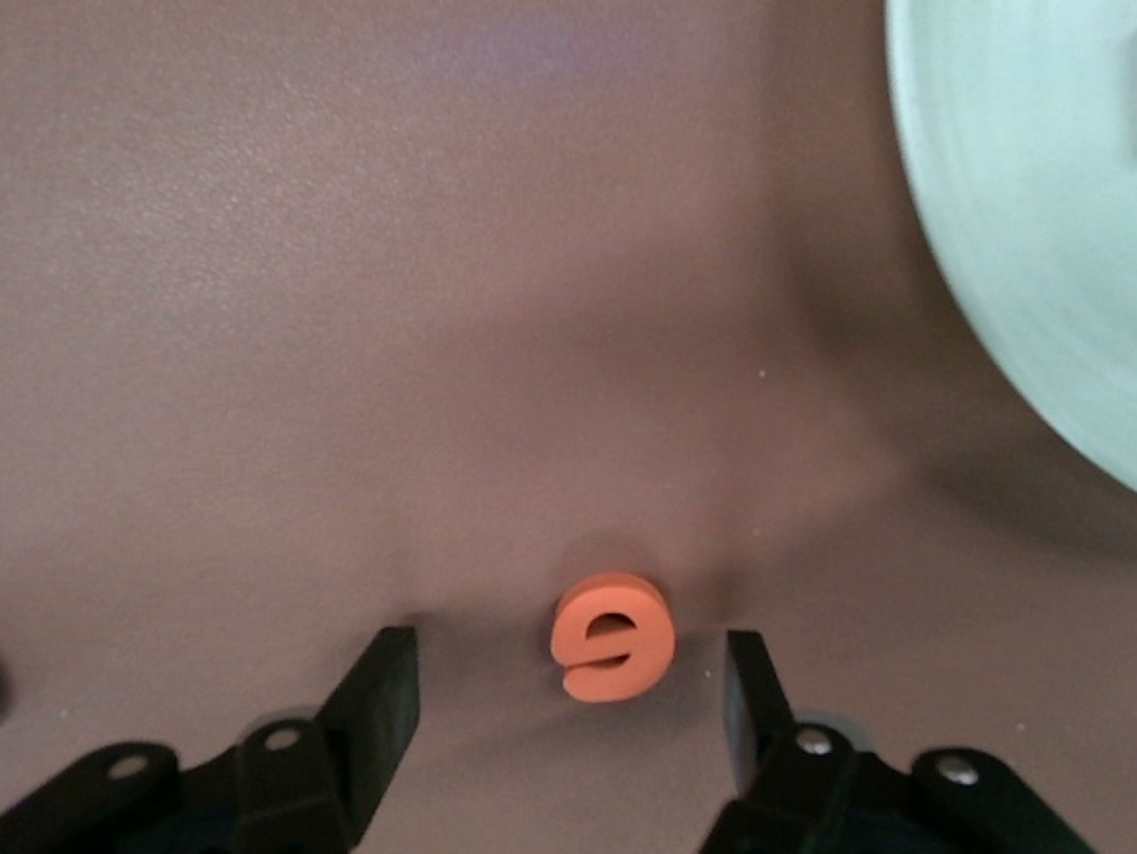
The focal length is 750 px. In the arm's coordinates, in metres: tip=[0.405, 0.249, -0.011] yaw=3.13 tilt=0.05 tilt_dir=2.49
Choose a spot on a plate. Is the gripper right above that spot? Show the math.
Plate: at (1083, 237)
Spot straight below the gripper: (576, 664)
Gap right in the image ≈ 0.100 m
Gap up in the image ≈ 0.090 m
Image right, in the arm's axes = (cos(yaw), sin(yaw)) = (cos(3.13), sin(3.13)) = (-1.000, 0.012)
Image up, in the arm's axes = (-sin(yaw), cos(yaw)) = (-0.012, -1.000)
Move = gap right × image right + gap up × image up = 0.100 × (-1.000, 0.012) + 0.090 × (-0.012, -1.000) = (-0.101, -0.089) m
New position = tip + move = (0.405, 0.249) + (-0.101, -0.089) = (0.304, 0.160) m
Length of the move = √((-0.101)² + (-0.089)²) = 0.135 m
Lined up (within 0.02 m)? 0.135 ≥ 0.02, so no
